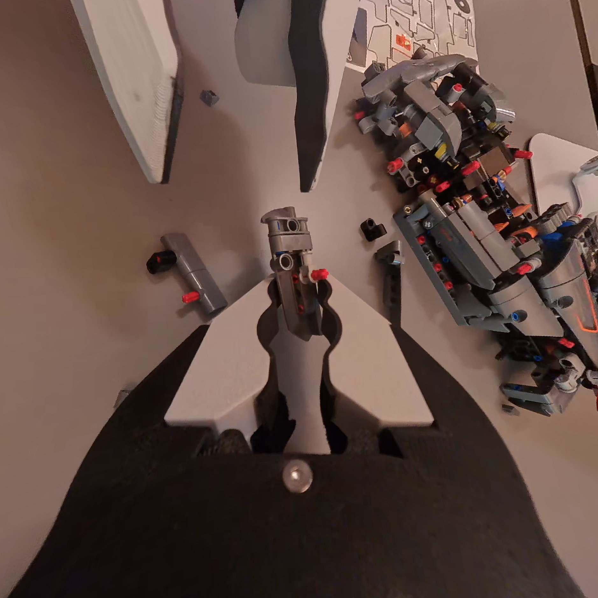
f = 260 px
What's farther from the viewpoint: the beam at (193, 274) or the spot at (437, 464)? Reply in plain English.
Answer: The beam at (193, 274) is deeper.
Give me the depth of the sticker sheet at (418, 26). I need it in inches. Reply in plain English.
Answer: That's 9.4 inches.
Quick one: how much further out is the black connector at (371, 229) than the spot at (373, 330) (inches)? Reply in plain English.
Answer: My estimate is 3.5 inches.
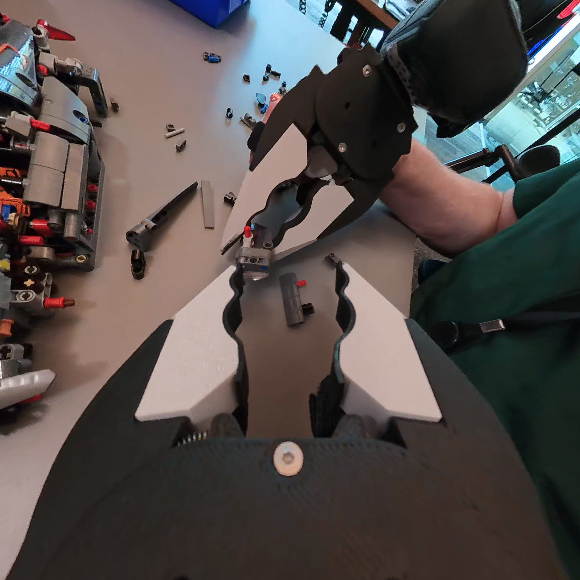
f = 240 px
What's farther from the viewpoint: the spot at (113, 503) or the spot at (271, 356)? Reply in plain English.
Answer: The spot at (271, 356) is deeper.
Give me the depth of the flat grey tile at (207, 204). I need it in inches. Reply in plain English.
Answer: That's 8.8 inches.
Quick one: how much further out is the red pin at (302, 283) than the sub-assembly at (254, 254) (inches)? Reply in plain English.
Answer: My estimate is 1.9 inches.
